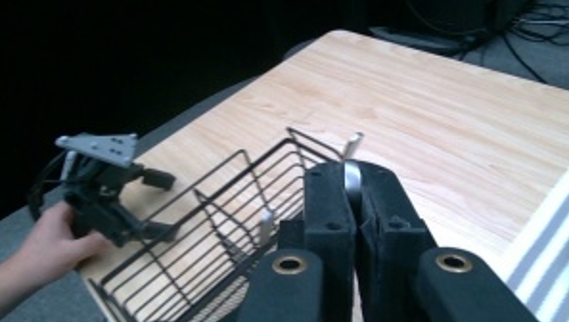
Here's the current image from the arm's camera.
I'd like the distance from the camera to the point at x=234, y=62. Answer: approximately 1717 mm
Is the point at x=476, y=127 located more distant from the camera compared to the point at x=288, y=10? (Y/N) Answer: N
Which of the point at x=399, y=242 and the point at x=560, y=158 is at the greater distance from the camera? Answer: the point at x=560, y=158
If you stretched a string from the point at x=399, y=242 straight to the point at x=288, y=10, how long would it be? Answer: approximately 1773 mm
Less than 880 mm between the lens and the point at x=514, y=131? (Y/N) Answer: Y
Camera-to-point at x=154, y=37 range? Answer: approximately 1473 mm
